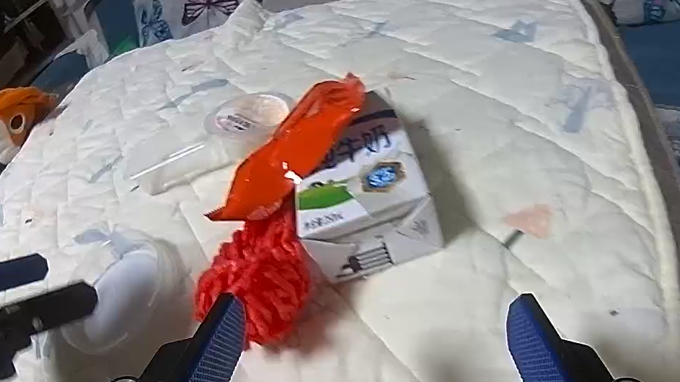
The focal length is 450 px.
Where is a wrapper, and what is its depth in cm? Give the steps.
Position in the image: (300, 145)
Edge pixels: (229, 220), (358, 78)
Apparent size = √((358 − 229)² + (220 − 78)²) = 192 px
Physical size ≈ 10.6 cm
Distance = focal length × physical size ÷ apparent size = 450 × 10.6 ÷ 192 = 24.8 cm
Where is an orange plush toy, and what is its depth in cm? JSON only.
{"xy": [4, 131], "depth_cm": 50.4}
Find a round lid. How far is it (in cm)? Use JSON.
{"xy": [123, 297], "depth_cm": 26.3}
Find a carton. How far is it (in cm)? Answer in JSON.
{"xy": [372, 203], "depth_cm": 20.4}
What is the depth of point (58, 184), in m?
0.414
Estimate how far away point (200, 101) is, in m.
0.427
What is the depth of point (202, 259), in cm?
27.0
